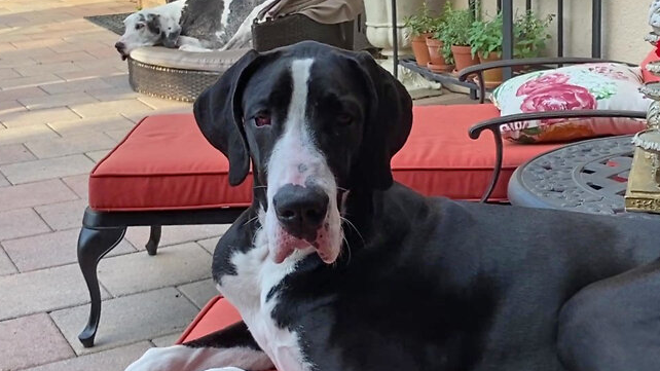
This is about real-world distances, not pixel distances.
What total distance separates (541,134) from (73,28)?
6843 millimetres

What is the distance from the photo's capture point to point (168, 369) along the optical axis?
1.98 m

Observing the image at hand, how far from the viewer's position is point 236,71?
1871 millimetres

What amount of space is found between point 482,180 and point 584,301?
1.30 metres

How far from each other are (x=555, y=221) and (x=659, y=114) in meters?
0.51

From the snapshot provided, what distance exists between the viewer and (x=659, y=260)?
178 centimetres

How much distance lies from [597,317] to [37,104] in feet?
17.5

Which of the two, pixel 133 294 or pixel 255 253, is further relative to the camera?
pixel 133 294

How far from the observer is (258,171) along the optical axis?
1851 millimetres

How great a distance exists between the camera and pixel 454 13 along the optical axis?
609cm

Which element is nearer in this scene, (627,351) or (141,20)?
(627,351)

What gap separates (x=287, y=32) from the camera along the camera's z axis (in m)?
6.31

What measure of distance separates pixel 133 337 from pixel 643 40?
3018 millimetres

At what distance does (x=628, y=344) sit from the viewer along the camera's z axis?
1.61m

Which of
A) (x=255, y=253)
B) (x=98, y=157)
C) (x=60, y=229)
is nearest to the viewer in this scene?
(x=255, y=253)

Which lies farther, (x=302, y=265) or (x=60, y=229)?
(x=60, y=229)

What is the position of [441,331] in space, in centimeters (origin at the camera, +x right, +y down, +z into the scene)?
(19, 24, 180)

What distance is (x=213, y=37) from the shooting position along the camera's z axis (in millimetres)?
7012

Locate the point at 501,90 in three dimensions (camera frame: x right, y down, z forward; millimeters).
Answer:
(555, -307, 3467)

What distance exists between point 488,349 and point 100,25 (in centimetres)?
807

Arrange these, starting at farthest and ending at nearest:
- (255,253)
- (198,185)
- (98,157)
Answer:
(98,157)
(198,185)
(255,253)

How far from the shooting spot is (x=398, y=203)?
6.28ft

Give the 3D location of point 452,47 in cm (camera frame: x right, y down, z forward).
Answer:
(68, -77, 595)
